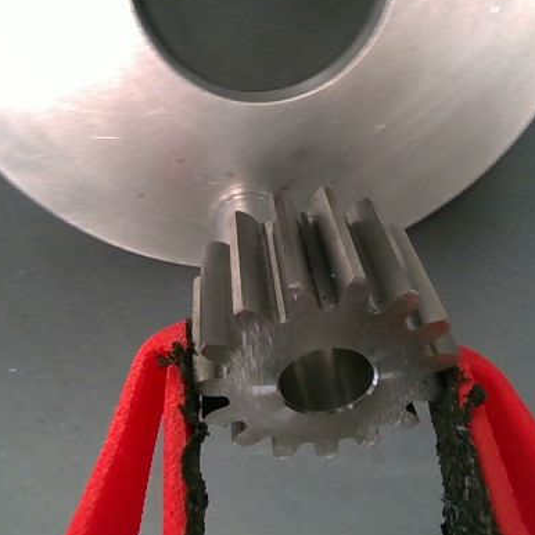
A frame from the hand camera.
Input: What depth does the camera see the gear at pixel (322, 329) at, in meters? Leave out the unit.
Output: 0.077
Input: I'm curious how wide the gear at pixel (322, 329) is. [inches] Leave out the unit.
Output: 1.4
